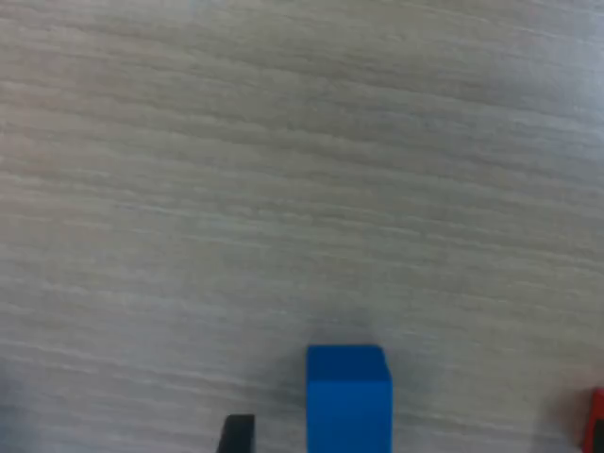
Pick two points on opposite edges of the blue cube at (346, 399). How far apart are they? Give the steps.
Actual size ≈ 2.5 cm
Edge pixels: (307, 399), (392, 399)
Size in pixels = 392 - 307 = 85 px
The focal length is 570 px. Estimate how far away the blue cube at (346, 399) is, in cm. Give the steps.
Distance from the camera = focal length * actual size / size in pixels = 570 * 2.5 / 85 = 16.8 cm
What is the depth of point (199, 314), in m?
0.190
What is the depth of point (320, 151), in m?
0.178
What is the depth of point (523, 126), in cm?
17.8
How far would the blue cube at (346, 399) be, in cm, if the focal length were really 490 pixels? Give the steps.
Distance from the camera = focal length * actual size / size in pixels = 490 * 2.5 / 85 = 14.4 cm
